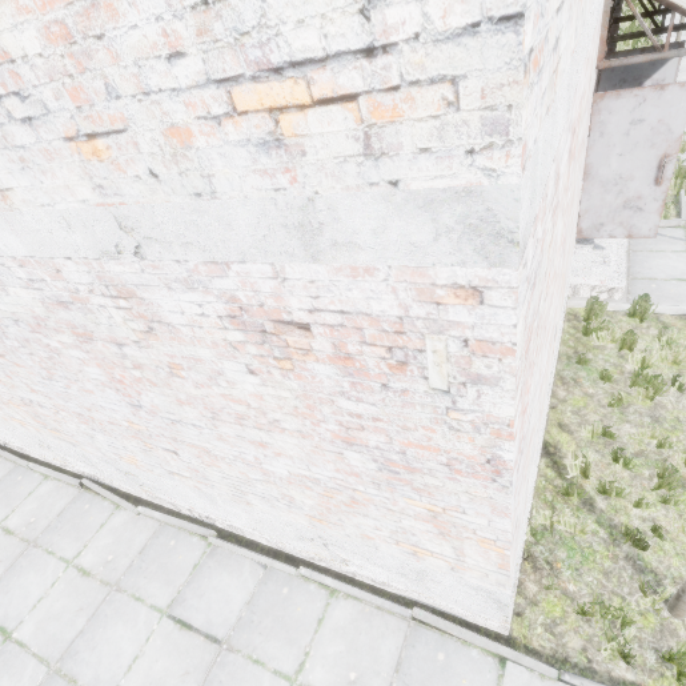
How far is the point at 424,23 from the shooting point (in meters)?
1.19

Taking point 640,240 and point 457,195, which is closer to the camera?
point 457,195

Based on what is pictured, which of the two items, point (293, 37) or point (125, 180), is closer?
point (293, 37)

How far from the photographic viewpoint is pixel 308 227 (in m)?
1.80

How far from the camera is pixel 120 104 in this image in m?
1.82

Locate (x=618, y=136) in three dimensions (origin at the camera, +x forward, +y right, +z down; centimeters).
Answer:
(616, 399, -295)

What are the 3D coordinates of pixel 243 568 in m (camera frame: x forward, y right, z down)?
(5.51, -1.31, 3.00)

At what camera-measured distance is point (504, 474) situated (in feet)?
7.67

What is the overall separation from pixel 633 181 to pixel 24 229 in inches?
296

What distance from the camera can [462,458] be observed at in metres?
2.41

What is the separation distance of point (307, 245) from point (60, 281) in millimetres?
2123

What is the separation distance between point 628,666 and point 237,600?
4.30 metres

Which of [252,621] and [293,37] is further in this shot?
[252,621]

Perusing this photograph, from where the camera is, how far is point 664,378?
605 cm

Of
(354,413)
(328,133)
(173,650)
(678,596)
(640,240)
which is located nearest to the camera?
(328,133)

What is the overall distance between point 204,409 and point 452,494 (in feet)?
6.72

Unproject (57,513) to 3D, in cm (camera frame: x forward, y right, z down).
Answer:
(713, -468, 285)

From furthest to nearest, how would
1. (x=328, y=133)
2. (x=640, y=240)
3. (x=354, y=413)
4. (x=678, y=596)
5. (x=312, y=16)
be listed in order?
1. (x=640, y=240)
2. (x=678, y=596)
3. (x=354, y=413)
4. (x=328, y=133)
5. (x=312, y=16)

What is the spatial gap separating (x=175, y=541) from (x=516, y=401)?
5.87 meters

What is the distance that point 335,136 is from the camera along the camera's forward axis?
150cm

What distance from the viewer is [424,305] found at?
1.80 metres

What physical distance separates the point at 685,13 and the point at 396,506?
6.43m

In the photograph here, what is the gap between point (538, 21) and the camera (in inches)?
49.9
